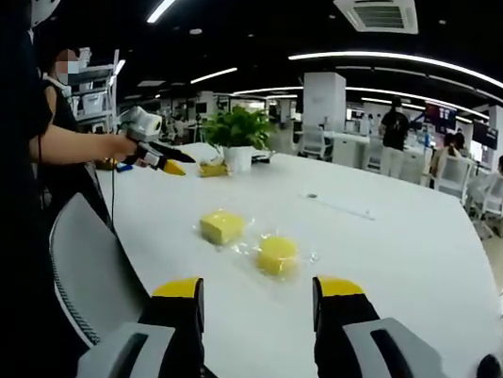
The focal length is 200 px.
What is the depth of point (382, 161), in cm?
245.5
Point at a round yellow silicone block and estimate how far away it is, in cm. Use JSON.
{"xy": [278, 255], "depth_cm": 35.5}
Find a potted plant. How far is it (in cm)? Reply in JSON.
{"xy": [238, 129], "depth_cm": 87.4}
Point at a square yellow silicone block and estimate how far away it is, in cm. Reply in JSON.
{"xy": [221, 227], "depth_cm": 43.9}
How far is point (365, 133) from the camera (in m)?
4.904
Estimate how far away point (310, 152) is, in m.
3.662
